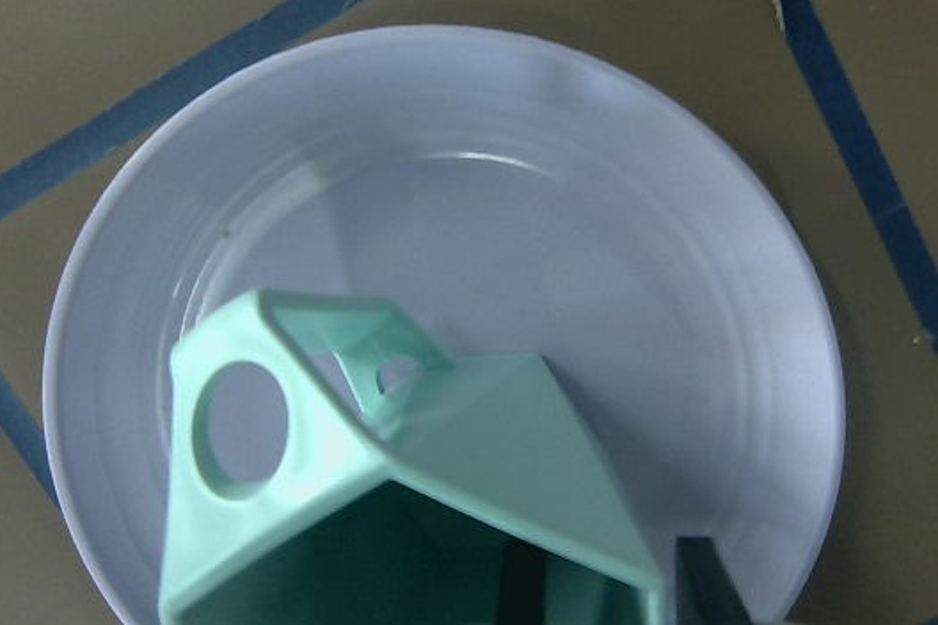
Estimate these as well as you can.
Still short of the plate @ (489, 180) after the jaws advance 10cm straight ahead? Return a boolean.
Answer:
False
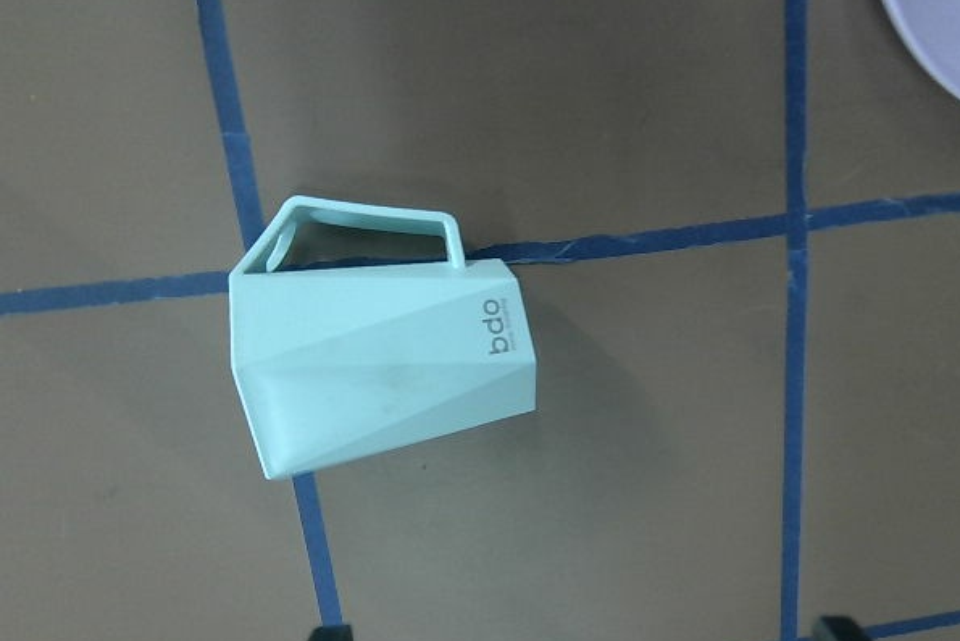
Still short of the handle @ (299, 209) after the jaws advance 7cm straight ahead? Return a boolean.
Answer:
True
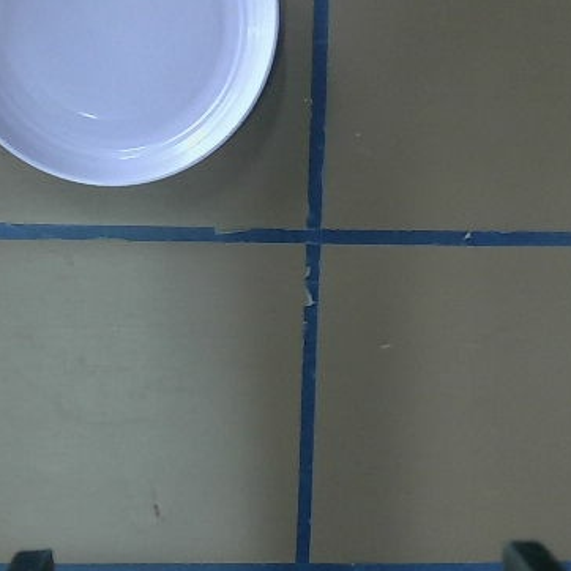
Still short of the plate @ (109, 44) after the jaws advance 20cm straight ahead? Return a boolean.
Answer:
True
